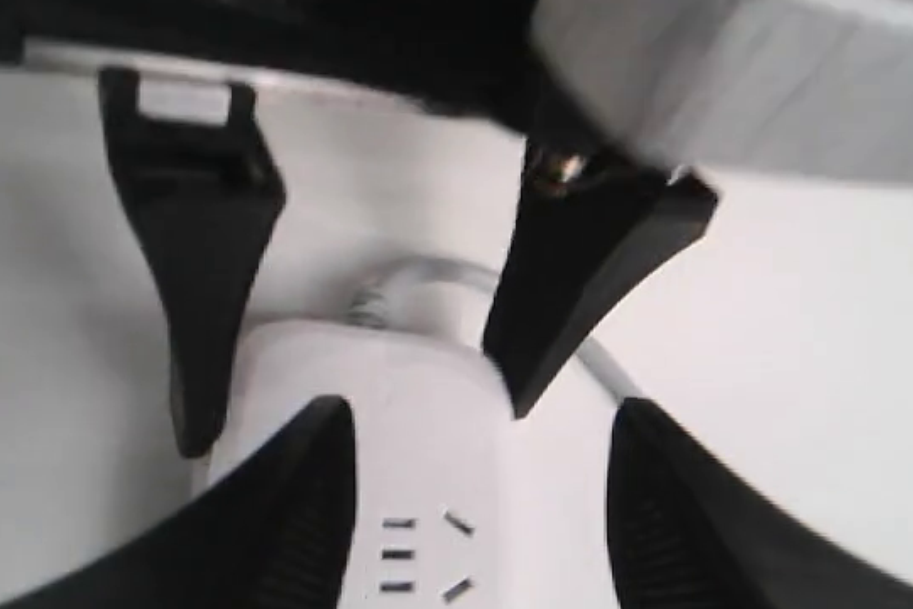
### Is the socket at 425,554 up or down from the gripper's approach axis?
Down.

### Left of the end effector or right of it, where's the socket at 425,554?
Left.

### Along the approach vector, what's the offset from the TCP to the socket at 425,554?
5.1 cm.

